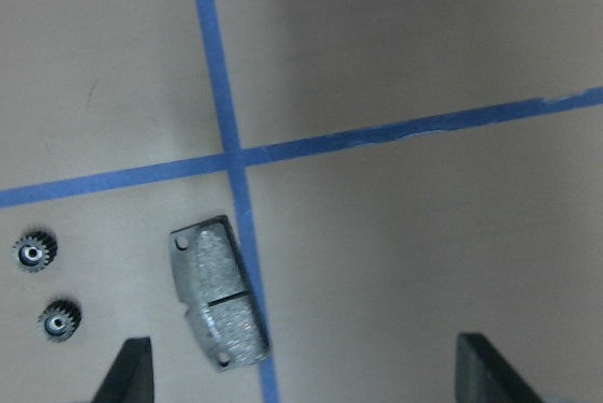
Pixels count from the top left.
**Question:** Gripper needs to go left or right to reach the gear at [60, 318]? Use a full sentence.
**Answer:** Relative to the gripper, the gear at [60, 318] is on the left.

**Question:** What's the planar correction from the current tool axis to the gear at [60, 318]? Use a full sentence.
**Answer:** To line the gripper up with the gear at [60, 318] in its own frame, it should move 0.128m left and 0.042m down.

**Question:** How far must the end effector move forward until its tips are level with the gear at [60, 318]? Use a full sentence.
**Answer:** The approach-axis offset between the TCP and the gear at [60, 318] is 0.117m.

